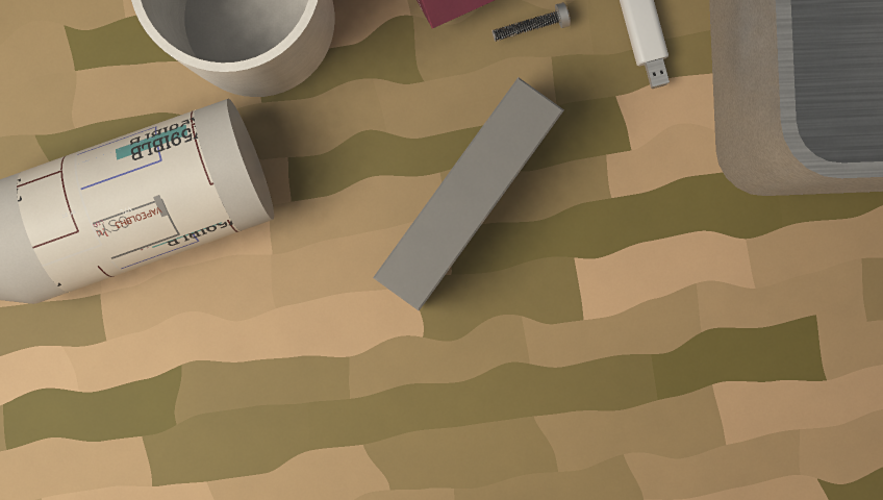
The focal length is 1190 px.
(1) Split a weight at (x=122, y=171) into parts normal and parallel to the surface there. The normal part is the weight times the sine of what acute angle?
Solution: 70°
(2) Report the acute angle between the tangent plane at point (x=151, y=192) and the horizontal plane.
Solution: 6°
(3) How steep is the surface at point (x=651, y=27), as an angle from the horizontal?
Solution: 1°
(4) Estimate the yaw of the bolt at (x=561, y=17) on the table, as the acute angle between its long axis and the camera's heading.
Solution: 74°
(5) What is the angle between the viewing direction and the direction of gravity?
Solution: 1°
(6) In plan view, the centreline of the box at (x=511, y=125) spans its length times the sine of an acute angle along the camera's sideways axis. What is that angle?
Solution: 36°
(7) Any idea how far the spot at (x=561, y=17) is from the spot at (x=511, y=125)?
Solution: 7 cm
